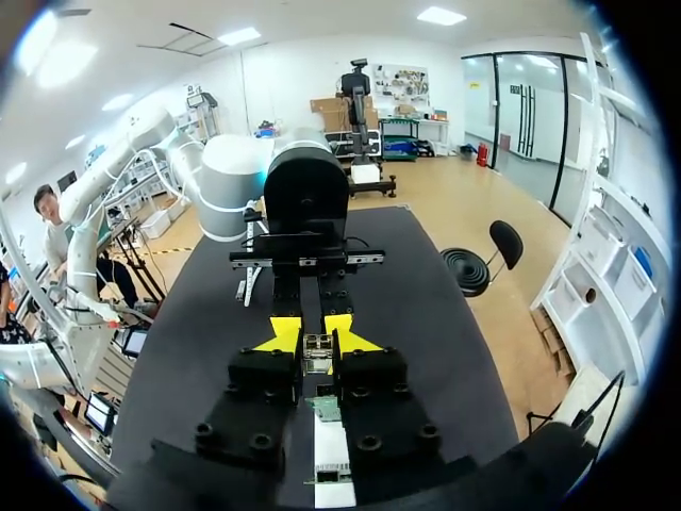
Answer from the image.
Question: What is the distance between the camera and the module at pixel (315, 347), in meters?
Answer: 0.111

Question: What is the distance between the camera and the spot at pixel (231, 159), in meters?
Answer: 0.280

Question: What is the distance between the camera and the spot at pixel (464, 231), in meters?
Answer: 1.708

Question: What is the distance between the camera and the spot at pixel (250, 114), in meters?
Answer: 2.886

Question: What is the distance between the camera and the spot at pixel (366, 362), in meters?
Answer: 0.076

